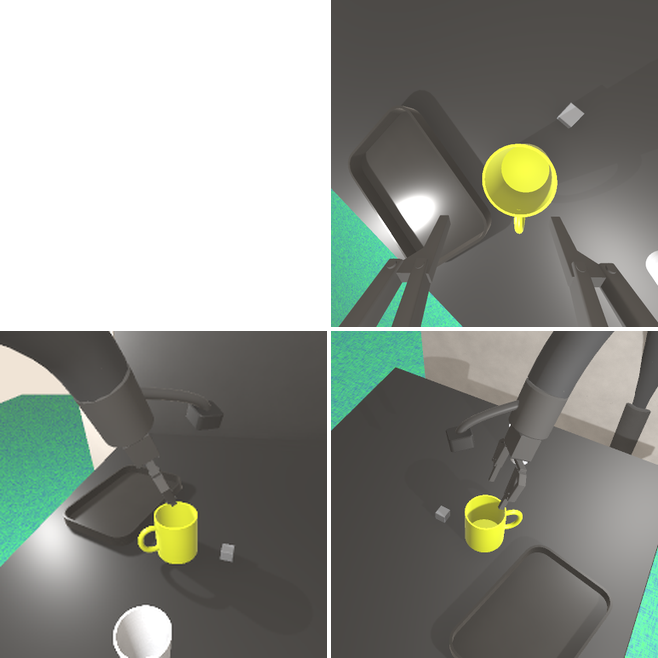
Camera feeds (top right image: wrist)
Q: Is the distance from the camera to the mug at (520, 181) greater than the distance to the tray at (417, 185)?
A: no
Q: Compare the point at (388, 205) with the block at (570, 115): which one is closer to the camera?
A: Of the point at (388, 205) and the block at (570, 115), the one in front from the camera's view is the block at (570, 115).
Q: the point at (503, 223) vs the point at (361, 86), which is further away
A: Between the point at (503, 223) and the point at (361, 86), the more distant from the lens is the point at (361, 86).
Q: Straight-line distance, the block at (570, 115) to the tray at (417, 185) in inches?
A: Taking depth into account, the block at (570, 115) and the tray at (417, 185) are 11.3 in apart.
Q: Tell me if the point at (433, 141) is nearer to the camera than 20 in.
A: yes
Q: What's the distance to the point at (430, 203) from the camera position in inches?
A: The z-distance from the camera to the point at (430, 203) is 12.2 in.
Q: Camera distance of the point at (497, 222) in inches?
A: The estimated depth of the point at (497, 222) from the camera is 11.0 in.
